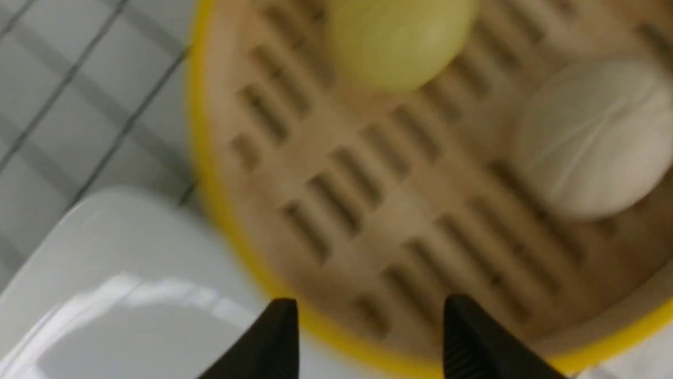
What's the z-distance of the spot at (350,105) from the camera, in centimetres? 22.9 cm
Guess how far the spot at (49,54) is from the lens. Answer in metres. 0.282 m
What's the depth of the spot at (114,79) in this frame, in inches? 10.6 in
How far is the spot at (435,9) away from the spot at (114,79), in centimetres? 17.2 cm
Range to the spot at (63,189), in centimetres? 26.4 cm
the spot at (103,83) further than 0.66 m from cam no
